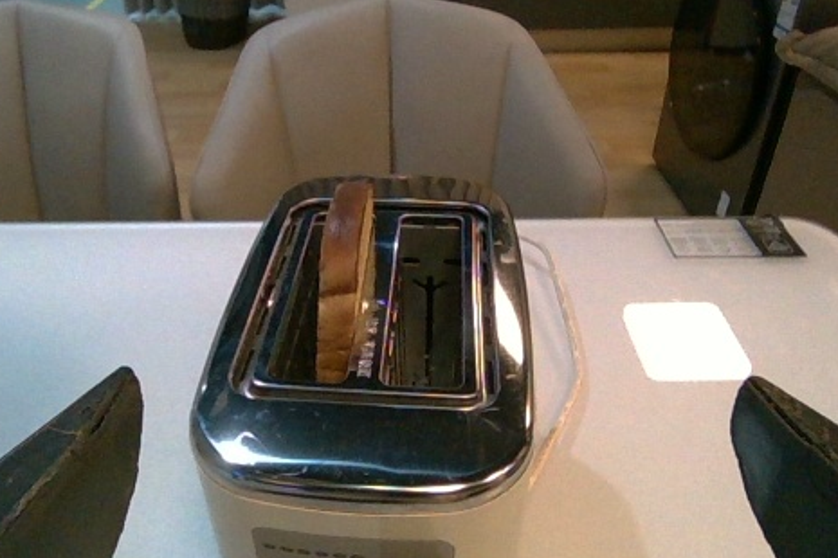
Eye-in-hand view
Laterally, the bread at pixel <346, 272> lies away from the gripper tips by 23mm left.
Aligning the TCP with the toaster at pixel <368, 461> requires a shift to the left.
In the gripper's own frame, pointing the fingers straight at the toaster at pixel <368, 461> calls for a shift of 12mm left and 149mm down.
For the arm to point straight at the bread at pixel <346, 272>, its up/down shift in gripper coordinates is 118mm down.
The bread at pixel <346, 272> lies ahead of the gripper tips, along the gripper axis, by 214mm.
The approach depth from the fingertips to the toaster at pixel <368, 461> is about 125mm.
